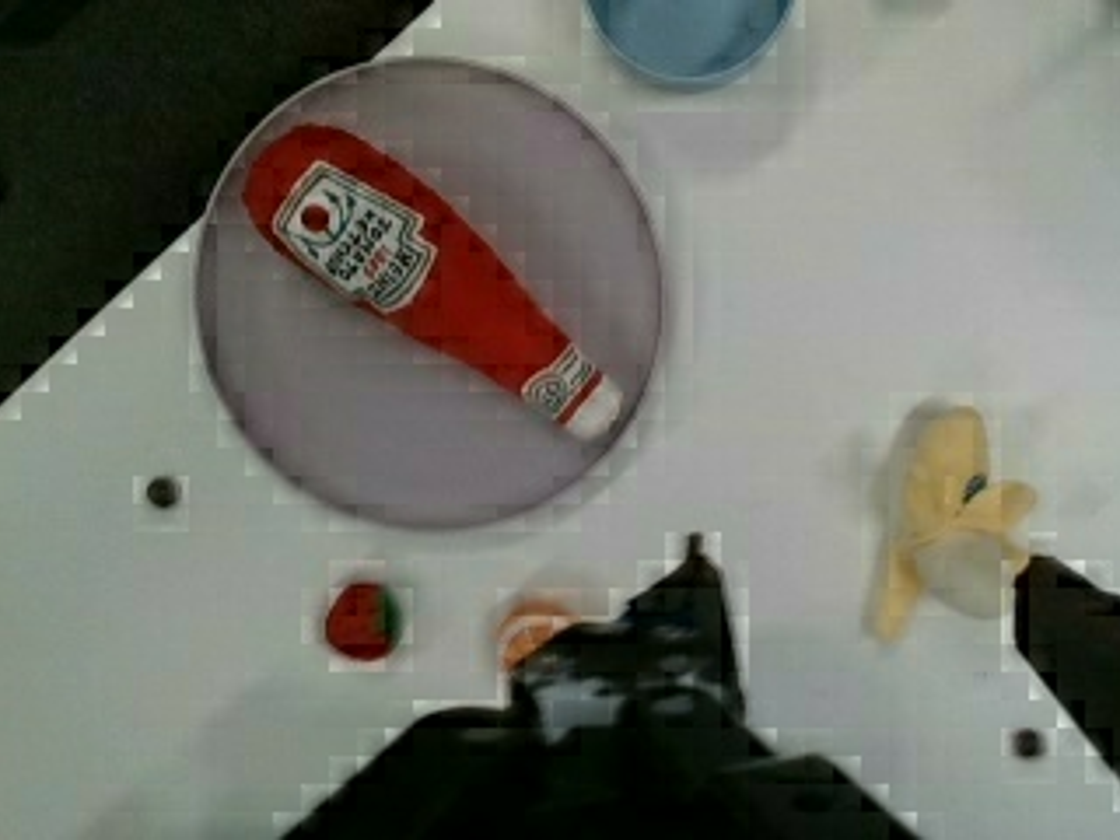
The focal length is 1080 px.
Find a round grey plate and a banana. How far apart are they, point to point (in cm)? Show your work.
Round grey plate: pixel (295, 421), depth ≈ 58.3 cm
Banana: pixel (943, 516), depth ≈ 59.4 cm
Offset across the image ≈ 35.6 cm
Depth offset = 59.4 - 58.3 = 1.1 cm
Total distance = sqrt(offset across the image^2 + depth offset^2) = sqrt(35.6^2 + 1.1^2) = 35.6 cm
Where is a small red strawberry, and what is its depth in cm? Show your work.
Location: (362, 621)
Opposite edges: (323, 619), (400, 619)
Span in pixels = 400 - 323 = 77 px
True span ≈ 4.0 cm
Distance = focal length * true span / span in pixels = 1080 * 4.0 / 77 = 56.1 cm
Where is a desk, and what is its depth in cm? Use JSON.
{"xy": [995, 264], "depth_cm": 60.4}
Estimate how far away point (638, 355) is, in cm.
59.5
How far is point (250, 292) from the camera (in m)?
0.587
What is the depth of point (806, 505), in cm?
59.7
